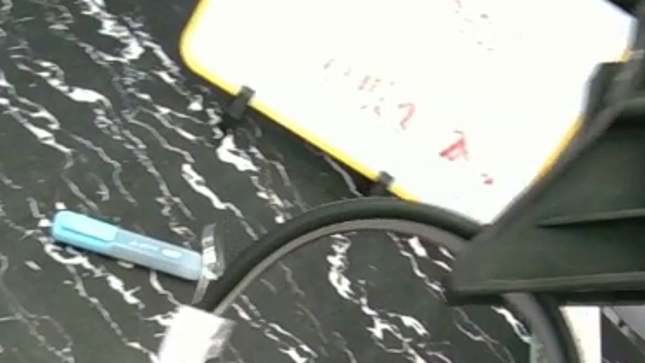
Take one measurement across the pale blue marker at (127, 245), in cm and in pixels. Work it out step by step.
Actual span ≈ 11.8 cm
Edge pixels: (52, 222), (200, 268)
Span in pixels = sqrt((200 - 52)^2 + (268 - 222)^2) = 155 px
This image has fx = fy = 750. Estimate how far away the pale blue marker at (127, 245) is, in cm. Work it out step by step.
Depth = focal length * actual span / span in pixels = 750 * 11.8 / 155 = 57.1 cm
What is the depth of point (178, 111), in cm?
68.0
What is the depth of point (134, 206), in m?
0.606
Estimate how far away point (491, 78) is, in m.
0.671
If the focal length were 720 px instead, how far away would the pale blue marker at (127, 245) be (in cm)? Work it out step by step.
Depth = focal length * actual span / span in pixels = 720 * 11.8 / 155 = 54.8 cm
